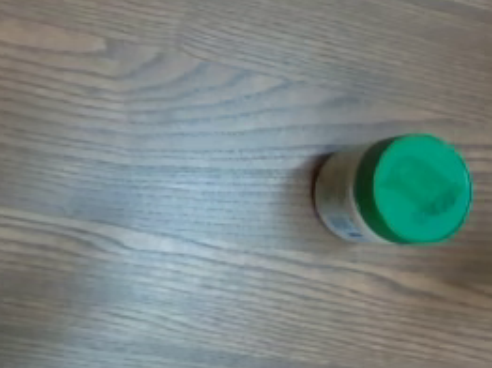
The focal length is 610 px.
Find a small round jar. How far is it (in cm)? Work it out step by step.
Pixel: (395, 184)
Edge pixels: (314, 189), (472, 189)
Size in the image = 472 - 314 = 158 px
Real size ≈ 9.8 cm
Depth = focal length * real size / size in the image = 610 * 9.8 / 158 = 37.8 cm
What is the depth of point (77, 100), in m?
0.403
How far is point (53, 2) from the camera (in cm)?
40.7
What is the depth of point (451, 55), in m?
0.467
